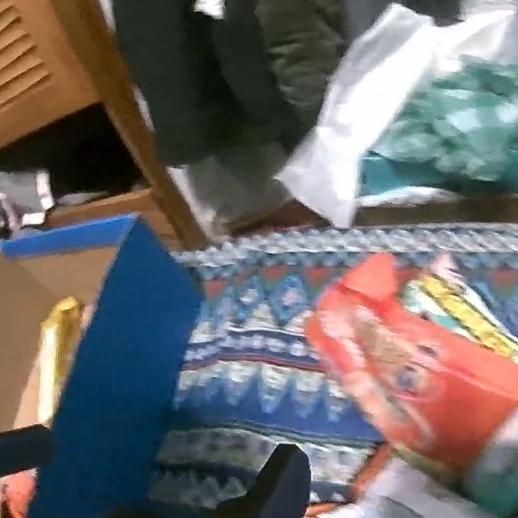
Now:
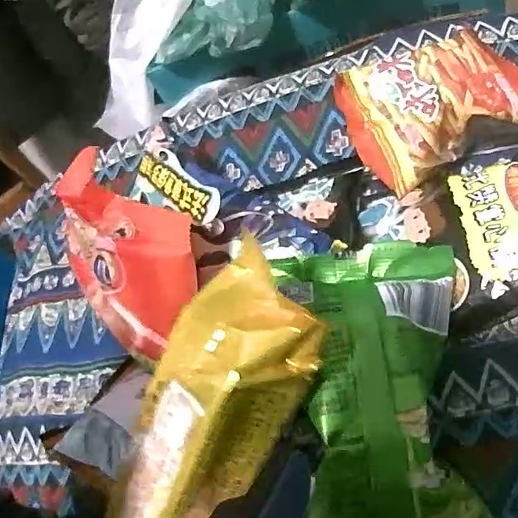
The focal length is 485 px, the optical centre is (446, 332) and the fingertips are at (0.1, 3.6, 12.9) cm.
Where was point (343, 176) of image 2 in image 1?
out of view
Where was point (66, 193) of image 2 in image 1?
[361, 290]
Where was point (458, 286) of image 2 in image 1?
out of view
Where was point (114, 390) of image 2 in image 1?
[384, 478]
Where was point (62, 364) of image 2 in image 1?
[289, 429]
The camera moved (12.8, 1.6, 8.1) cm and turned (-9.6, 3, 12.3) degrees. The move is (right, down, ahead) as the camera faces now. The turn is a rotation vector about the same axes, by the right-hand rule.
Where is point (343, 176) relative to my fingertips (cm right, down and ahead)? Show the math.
Match in image 1: out of view, so can't triangulate
Estimated depth ≈ 22.8 cm
Right of the camera ≈ -5.1 cm
Down from the camera ≈ -7.7 cm
Offset = (right, down, depth) − fingertips = (-5.1, -7.7, 22.8) − (0.1, 3.6, 12.9) = (-5.2, -11.3, 9.9) cm
Between the fingers? no
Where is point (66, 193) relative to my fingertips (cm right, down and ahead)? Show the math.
Match in image 1: (361, 290)
Lens distortion: too large to triangulate
Estimated depth ≈ 19.3 cm
Right of the camera ≈ -20.5 cm
Down from the camera ≈ -7.5 cm
Offset = (right, down, depth) − fingertips = (-20.5, -7.5, 19.3) − (0.1, 3.6, 12.9) = (-20.6, -11.1, 6.4) cm
Between the fingers? no
